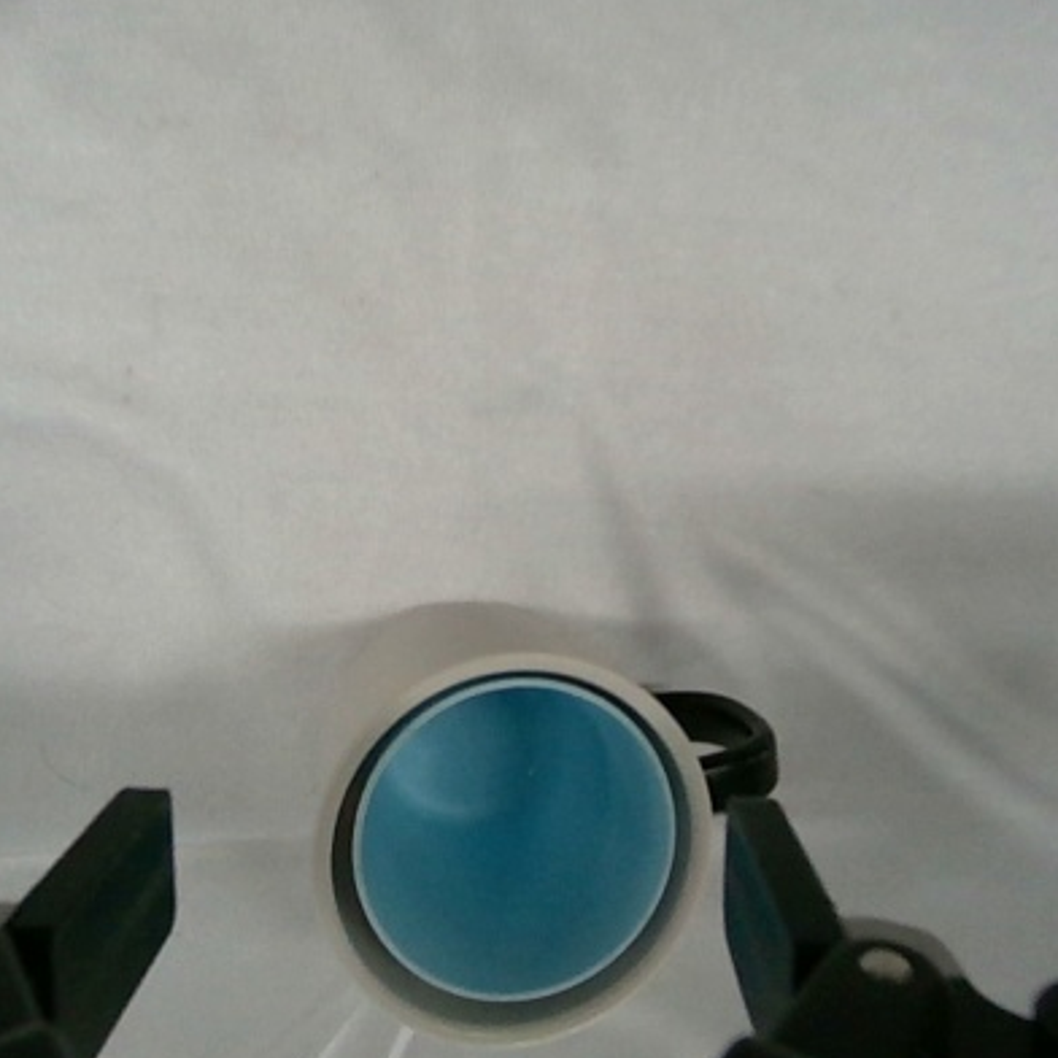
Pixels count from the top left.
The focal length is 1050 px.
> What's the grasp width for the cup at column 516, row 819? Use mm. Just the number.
98
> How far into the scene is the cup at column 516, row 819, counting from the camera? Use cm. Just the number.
30.5
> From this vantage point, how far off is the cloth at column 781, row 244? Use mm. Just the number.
353
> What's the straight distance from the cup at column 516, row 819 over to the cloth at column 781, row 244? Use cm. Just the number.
20.4
